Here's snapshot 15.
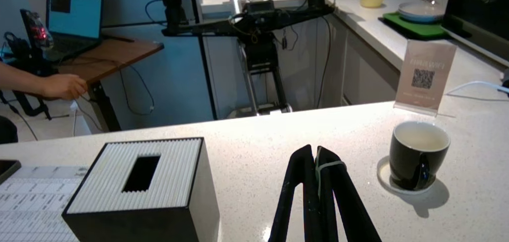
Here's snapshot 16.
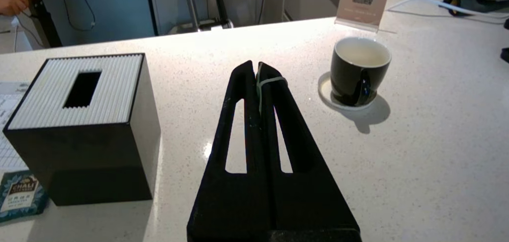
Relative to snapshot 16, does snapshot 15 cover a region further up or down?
Up
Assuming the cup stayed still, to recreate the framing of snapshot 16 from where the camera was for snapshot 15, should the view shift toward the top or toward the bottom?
Toward the bottom
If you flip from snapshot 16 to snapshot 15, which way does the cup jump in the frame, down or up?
Down
